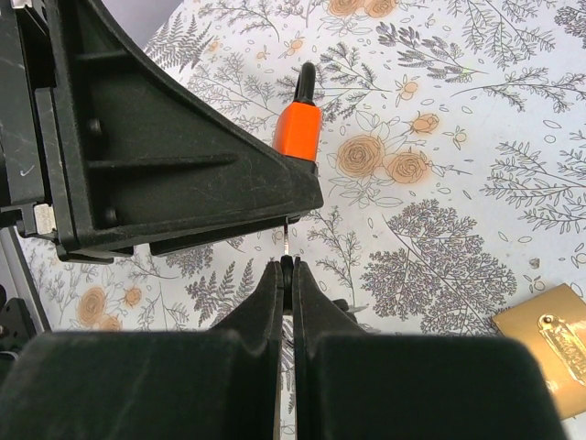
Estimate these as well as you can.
more remote of point (558,59) and point (183,209): point (558,59)
camera-to-point (557,21) distance: 0.26 m
depth at point (167,51): 0.46 m
point-to-point distance point (438,135)–point (526,49): 0.09 m
Distance (point (185,407), point (557,21)): 0.35 m
distance from point (183,209) to point (167,51): 0.42 m
proximity winner point (438,135) vs point (185,407): point (185,407)
point (526,49) distance to camera: 0.27 m
